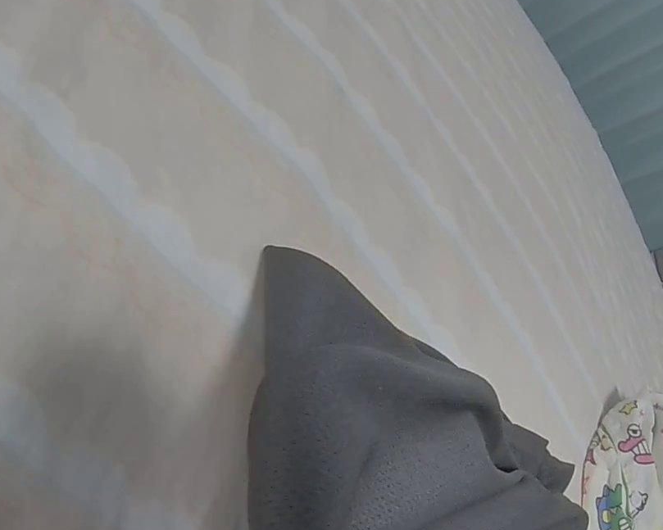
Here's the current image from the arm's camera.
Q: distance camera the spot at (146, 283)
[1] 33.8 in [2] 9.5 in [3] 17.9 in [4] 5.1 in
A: 4
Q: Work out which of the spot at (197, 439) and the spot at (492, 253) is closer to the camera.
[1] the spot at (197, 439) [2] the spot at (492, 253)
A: 1
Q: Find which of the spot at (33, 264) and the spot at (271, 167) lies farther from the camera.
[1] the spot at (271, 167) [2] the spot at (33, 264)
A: 1
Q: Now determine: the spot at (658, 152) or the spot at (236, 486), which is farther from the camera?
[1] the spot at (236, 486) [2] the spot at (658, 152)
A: 2
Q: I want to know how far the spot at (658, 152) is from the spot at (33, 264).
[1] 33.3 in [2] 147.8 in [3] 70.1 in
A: 3
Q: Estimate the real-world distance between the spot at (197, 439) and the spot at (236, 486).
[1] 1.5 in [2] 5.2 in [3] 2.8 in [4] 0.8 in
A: 4
